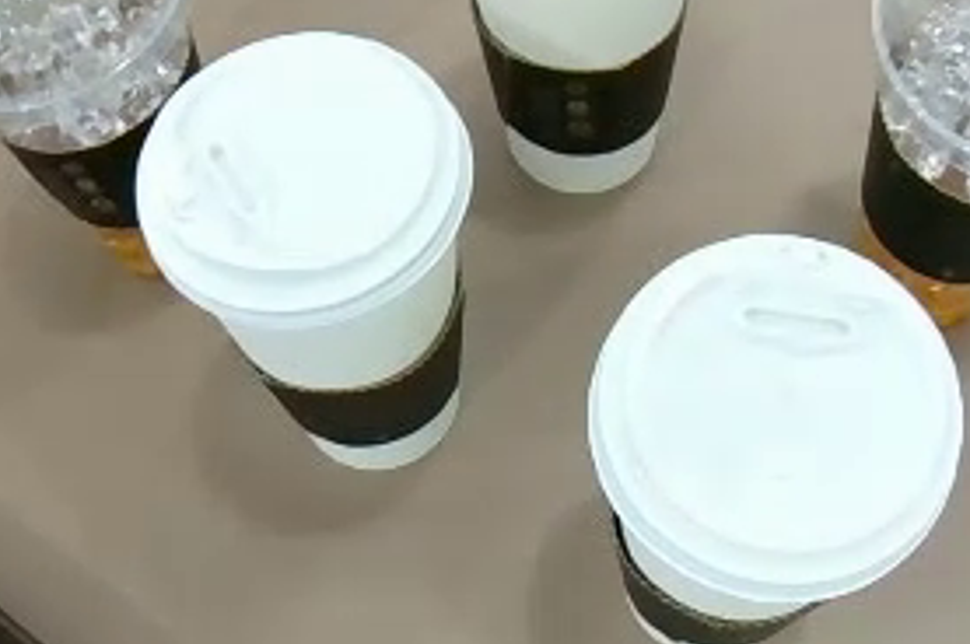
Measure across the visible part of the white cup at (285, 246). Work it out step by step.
True size ≈ 8.1 cm
Endpoints: (148, 238), (455, 257)
Size in pixels = √((455 - 148)² + (257 - 238)²) = 308 px
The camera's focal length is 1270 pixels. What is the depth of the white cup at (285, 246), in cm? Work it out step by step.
Distance from the camera = focal length · true size / size in pixels = 1270 · 8.1 / 308 = 33.4 cm
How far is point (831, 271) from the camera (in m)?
0.292
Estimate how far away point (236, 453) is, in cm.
48.2
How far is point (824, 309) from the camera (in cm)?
28.7
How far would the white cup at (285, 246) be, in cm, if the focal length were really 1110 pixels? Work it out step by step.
Distance from the camera = focal length · true size / size in pixels = 1110 · 8.1 / 308 = 29.2 cm
